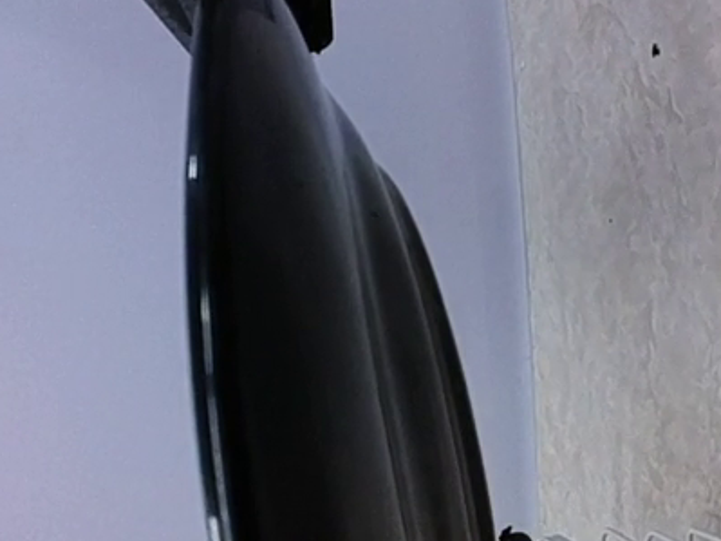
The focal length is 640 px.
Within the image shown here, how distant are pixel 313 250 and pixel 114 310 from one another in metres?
0.590

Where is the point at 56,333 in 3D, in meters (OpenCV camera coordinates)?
(-0.307, 0.065, 0.595)

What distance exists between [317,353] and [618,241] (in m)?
0.425

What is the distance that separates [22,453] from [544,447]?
52.8 cm

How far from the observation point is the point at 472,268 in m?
0.650

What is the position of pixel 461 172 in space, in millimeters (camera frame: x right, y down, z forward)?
(105, -102, 654)

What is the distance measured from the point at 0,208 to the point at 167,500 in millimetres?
339

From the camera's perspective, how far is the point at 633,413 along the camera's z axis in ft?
1.388

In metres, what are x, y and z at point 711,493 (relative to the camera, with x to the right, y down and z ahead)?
(0.208, 0.138, 0.330)

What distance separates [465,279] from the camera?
0.648 m

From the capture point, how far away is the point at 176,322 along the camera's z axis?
0.610m

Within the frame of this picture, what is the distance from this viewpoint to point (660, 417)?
0.389m

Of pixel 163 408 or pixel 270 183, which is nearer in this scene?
pixel 270 183

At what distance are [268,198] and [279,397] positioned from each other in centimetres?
1.9

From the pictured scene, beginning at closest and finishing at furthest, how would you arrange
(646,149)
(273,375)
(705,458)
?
(273,375), (705,458), (646,149)

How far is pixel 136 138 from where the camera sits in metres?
0.615

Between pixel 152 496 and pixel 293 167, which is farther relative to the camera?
pixel 152 496

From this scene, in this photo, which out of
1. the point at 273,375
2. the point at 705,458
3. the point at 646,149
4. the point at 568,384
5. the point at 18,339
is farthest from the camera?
the point at 18,339

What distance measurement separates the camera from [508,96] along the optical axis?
666mm

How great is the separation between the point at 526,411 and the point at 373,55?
16.16 inches

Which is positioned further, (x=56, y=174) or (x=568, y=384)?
(x=56, y=174)

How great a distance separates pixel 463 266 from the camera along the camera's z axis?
0.648 meters

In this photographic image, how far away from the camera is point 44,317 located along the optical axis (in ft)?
1.948
